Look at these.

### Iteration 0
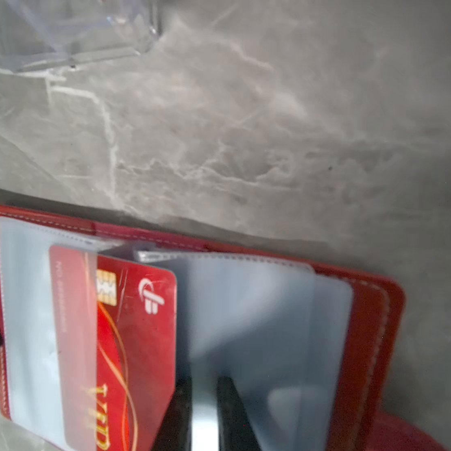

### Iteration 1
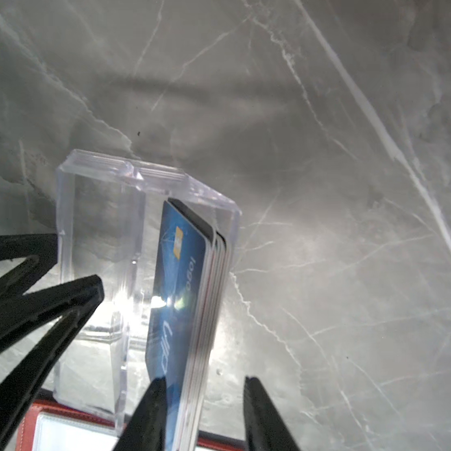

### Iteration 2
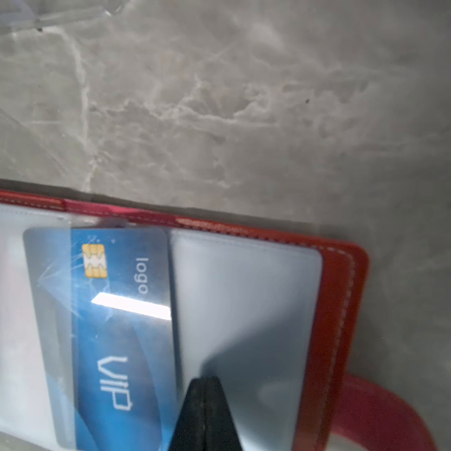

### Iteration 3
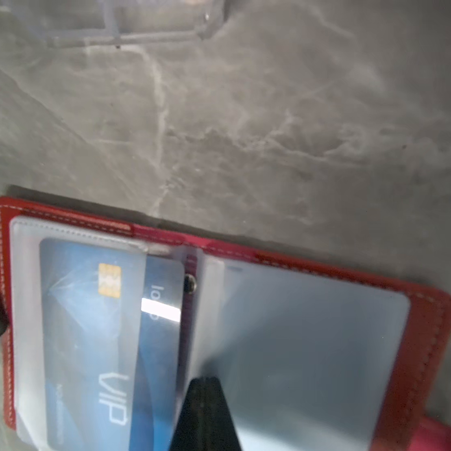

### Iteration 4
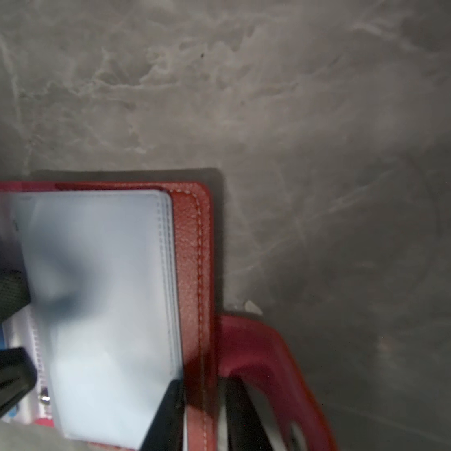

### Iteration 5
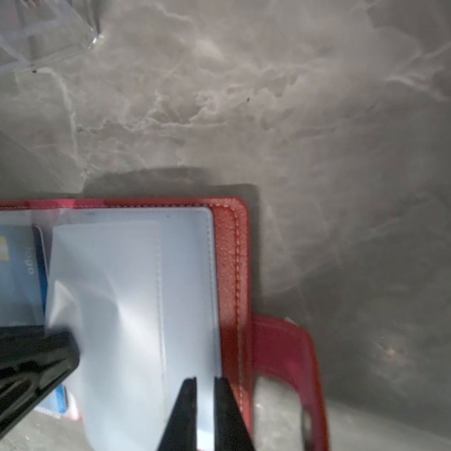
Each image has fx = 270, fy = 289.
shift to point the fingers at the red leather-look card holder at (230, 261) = 12 millimetres to the right, 36 millimetres up
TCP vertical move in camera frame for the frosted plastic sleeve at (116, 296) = up
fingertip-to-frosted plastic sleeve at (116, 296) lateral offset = 33 millimetres to the left
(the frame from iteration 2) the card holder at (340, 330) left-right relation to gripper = right
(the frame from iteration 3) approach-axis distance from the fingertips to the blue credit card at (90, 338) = 13 millimetres
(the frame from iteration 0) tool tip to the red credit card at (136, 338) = 29 millimetres
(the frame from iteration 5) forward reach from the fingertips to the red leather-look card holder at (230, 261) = 21 millimetres
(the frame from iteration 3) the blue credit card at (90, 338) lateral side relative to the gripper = left
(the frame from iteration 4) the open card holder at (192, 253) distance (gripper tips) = 46 millimetres
